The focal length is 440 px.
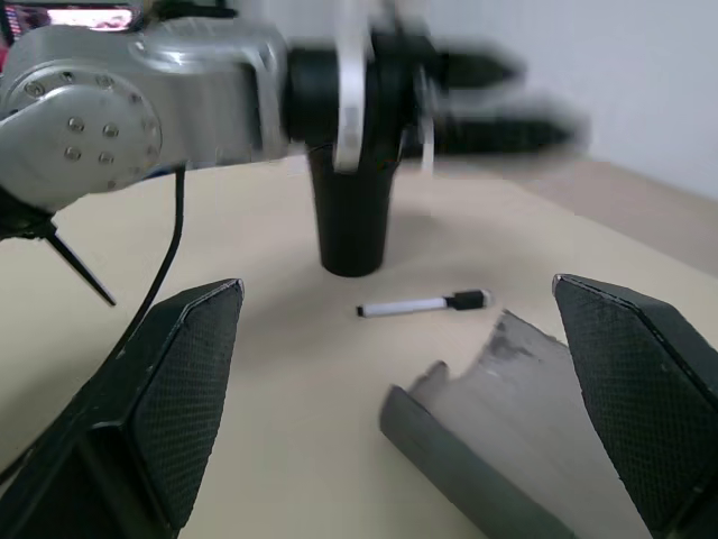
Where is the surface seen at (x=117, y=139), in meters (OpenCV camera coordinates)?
(-0.100, -0.055, 0.187)

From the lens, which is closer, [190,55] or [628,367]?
[628,367]

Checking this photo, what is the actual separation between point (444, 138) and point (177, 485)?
0.605 ft

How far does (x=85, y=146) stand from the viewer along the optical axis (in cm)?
18.3

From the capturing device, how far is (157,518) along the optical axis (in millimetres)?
63

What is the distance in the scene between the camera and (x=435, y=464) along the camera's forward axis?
0.216 meters

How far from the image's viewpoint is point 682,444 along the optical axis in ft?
0.202

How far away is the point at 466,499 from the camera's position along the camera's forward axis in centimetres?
20.1

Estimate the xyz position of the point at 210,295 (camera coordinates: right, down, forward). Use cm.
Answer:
(-2.8, 0.5, 8.5)

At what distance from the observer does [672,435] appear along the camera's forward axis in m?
0.063

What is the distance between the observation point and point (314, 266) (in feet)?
1.291

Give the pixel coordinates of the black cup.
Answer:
[351,219]

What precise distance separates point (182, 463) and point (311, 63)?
188 mm

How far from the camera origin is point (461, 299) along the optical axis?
341mm

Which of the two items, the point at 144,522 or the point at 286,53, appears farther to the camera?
the point at 286,53

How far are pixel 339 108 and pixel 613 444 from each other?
0.582 feet

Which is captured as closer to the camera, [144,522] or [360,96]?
[144,522]

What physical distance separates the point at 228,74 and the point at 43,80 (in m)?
0.071
